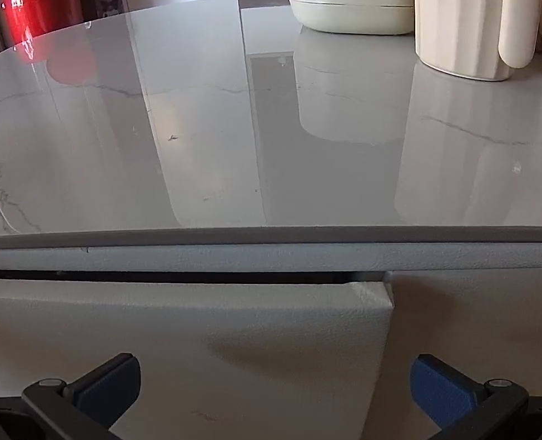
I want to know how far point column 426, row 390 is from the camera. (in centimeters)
Around 11.0 centimeters
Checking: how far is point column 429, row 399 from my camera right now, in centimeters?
Around 10.7 centimeters
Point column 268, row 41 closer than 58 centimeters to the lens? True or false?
True
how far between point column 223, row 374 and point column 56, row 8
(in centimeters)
Around 137.7 centimeters
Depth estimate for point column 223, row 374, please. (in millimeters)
Around 175 millimeters
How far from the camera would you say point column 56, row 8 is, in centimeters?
Around 109.8 centimeters
